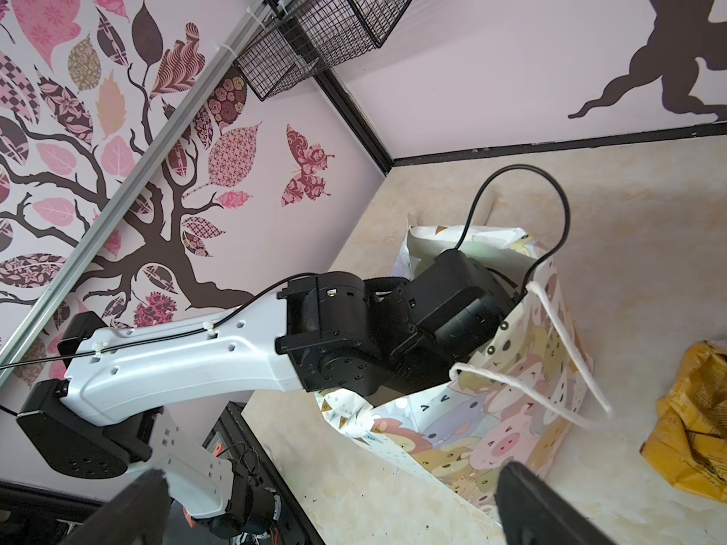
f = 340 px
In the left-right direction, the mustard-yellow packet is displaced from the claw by 320 mm right.
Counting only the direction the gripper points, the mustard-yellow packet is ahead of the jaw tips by 139 mm.
